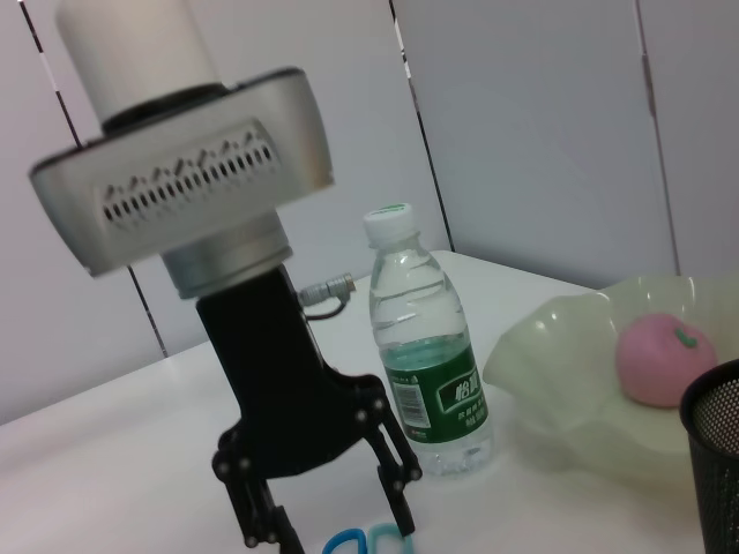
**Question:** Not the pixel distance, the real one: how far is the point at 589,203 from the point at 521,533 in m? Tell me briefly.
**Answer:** Somewhere around 0.372 m.

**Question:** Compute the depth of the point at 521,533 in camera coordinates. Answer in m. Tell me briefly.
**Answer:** Maybe 0.394 m.

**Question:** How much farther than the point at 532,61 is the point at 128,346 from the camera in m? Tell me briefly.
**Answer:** Just about 0.172 m.

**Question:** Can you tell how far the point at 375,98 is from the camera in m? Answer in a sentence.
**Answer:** It's about 0.886 m away.

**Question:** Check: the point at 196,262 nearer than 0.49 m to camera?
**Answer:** Yes.

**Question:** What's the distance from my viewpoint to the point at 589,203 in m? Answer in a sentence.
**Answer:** The point at 589,203 sits about 0.672 m away.

